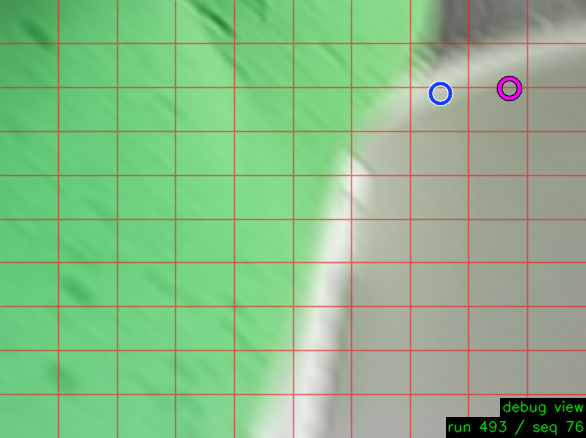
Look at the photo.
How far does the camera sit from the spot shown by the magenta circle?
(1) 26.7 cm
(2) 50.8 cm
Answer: 1
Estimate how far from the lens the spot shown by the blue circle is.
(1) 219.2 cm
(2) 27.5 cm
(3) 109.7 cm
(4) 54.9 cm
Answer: 2
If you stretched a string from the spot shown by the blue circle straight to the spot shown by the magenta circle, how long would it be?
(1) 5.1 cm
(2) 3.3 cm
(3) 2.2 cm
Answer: 2
